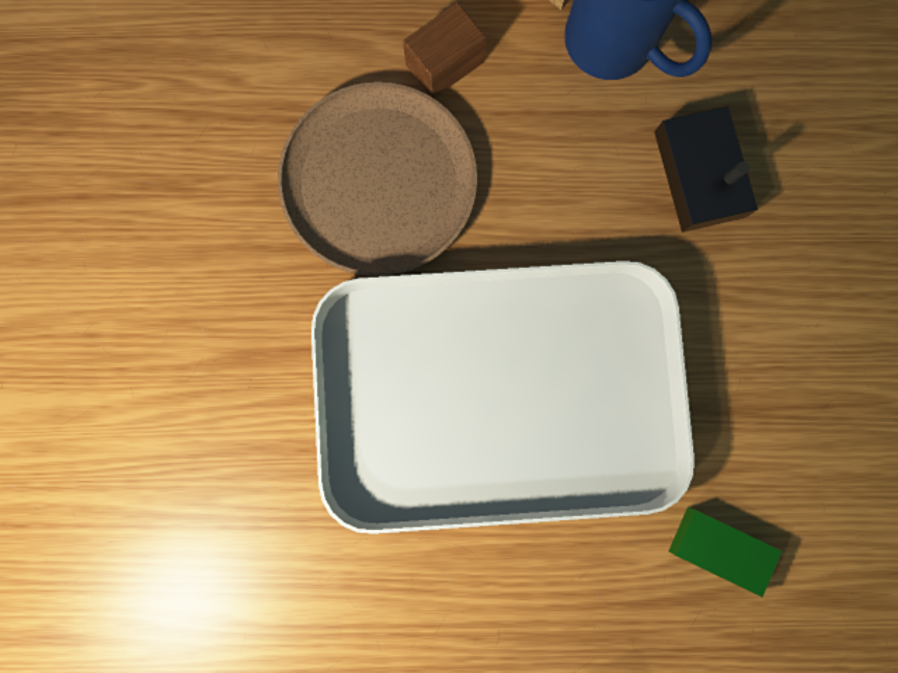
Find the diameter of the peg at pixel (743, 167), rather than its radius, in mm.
8 millimeters

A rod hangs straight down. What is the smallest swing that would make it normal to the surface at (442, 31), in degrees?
0 deg

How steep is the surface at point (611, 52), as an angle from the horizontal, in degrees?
90 deg

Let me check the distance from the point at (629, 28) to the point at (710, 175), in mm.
120 millimeters

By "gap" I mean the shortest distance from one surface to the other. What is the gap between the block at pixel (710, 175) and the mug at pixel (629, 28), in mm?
27 millimeters

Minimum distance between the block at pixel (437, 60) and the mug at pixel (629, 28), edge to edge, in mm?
64 millimeters

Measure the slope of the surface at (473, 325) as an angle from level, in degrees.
0 deg

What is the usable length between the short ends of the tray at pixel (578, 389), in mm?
250 millimeters

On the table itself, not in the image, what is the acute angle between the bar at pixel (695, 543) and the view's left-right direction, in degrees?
25 deg

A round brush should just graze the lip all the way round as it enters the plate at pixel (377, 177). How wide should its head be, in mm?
140 millimeters

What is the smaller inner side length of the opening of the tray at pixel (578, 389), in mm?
169 millimeters

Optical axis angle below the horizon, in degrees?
84 deg

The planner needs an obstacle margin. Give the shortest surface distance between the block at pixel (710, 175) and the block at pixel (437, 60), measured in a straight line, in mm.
140 millimeters

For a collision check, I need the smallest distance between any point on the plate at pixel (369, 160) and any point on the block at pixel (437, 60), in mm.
5 millimeters

